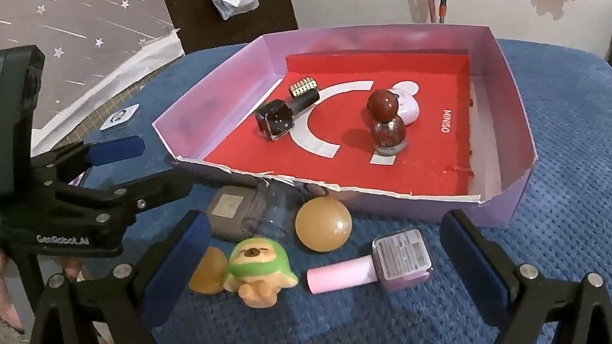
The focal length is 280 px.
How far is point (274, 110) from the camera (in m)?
0.283
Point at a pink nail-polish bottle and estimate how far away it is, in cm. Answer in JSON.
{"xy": [369, 264], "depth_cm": 15.3}
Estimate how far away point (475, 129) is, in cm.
24.0
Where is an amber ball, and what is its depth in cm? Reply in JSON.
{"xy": [323, 223], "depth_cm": 17.9}
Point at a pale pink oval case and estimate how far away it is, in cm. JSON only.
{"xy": [408, 107], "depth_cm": 25.7}
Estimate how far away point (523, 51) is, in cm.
34.7
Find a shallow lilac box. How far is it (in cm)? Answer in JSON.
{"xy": [512, 107], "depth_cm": 17.6}
